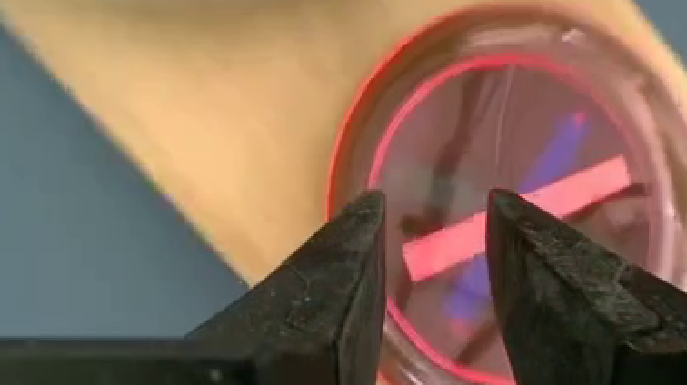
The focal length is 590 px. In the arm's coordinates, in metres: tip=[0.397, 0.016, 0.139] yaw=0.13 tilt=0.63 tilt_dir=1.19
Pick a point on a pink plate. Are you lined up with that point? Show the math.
Pink plate: pixel (533, 177)
Spot straight below the gripper: (303, 229)
Gap right in the picture ≈ 0.075 m
Gap up in the picture ≈ 0.018 m
Picture right, in the arm's axes = (cos(yaw), sin(yaw)) = (cos(0.13), sin(0.13)) = (0.992, 0.130)
Picture up, in the arm's axes = (-sin(yaw), cos(yaw)) = (-0.130, 0.992)
Move = gap right × picture right + gap up × picture up = 0.075 × (0.992, 0.130) + 0.018 × (-0.130, 0.992) = (0.072, 0.028) m
Goal = tip + move = (0.397, 0.016) + (0.072, 0.028) = (0.469, 0.044) m
Length of the move = √(0.072² + 0.028²) = 0.077 m
Lined up (within 0.02 m)? 0.077 ≥ 0.02, so no
